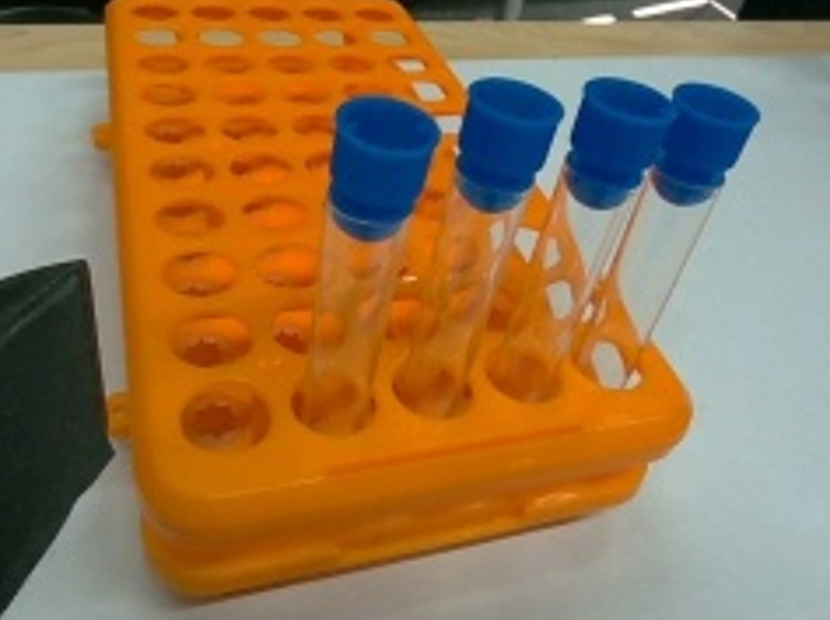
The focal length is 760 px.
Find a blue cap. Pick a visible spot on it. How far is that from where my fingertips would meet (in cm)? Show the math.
Where the fingertips would meet: pixel (464, 314), depth ≈ 11.4 cm
Blue cap: pixel (386, 141), depth ≈ 12.0 cm
Forward = object depth - fingertip depth = 12.0 - 11.4 = 0.6 cm
Right of the fingertips ≈ -1.2 cm
Down from the fingertips ≈ -2.7 cm
Distance = √(forward² + right² + down²) = √(0.6² + (-1.2)² + (-2.7)²) = 3.0 cm
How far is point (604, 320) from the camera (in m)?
0.169
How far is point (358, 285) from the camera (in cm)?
13.3
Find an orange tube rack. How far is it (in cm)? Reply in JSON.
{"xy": [281, 502], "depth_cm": 14.6}
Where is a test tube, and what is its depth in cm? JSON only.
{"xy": [516, 113], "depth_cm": 12.4}
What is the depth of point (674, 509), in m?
0.211
